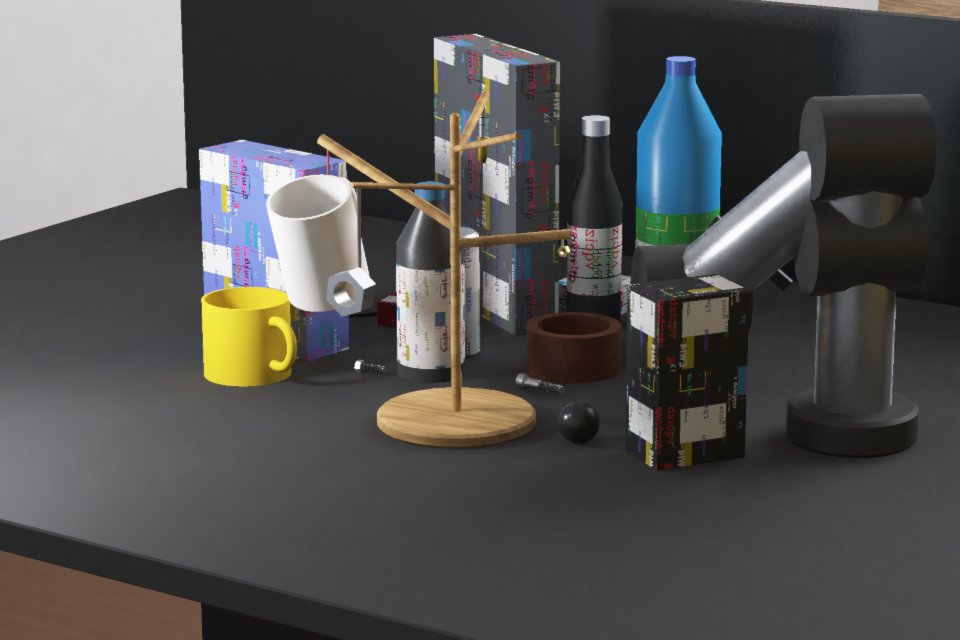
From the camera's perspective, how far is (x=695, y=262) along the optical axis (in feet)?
8.04

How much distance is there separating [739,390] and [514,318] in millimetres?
463

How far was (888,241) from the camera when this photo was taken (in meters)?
2.33

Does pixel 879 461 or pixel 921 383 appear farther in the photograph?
pixel 921 383

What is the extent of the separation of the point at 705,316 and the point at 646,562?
0.29 metres

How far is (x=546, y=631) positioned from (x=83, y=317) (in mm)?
1027

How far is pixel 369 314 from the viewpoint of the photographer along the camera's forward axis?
2844 mm

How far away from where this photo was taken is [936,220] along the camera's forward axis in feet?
9.52

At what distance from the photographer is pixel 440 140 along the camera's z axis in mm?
2879

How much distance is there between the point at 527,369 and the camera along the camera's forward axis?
2640 mm

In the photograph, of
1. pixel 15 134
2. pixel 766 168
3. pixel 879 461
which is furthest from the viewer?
pixel 15 134

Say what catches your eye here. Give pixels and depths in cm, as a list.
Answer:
- nut (341,295): 235.8 cm

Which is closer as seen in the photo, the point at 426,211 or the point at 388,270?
the point at 426,211

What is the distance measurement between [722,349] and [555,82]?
491mm

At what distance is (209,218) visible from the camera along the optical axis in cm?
273.5

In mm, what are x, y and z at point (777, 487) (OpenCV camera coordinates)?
(269, 151, 2298)

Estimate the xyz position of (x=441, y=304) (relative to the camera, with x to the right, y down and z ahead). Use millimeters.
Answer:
(-39, -16, 2584)

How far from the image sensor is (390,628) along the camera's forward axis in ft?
6.59
